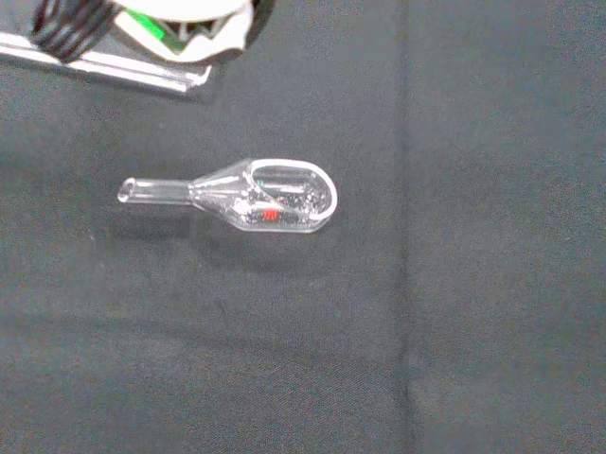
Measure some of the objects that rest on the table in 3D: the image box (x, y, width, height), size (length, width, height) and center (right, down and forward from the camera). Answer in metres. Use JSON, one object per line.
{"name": "clear glass scoop", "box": [117, 159, 220, 74], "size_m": [0.106, 0.035, 0.019], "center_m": [-0.037, -0.017, 0.298]}

